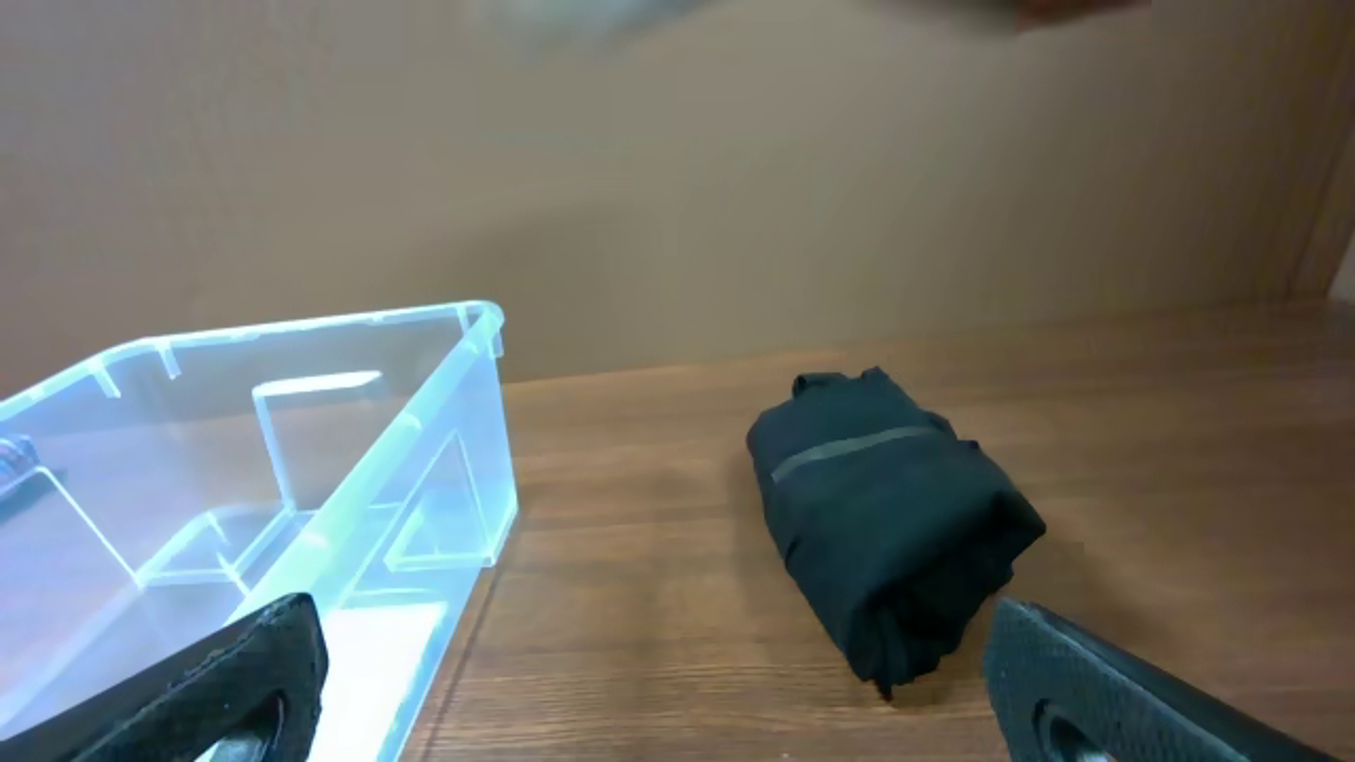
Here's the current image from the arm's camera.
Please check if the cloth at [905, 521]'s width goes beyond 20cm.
No.

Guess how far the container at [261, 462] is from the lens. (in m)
0.477m.

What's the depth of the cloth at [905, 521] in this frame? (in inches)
11.2in.

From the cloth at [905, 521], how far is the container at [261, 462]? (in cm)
42.9cm.

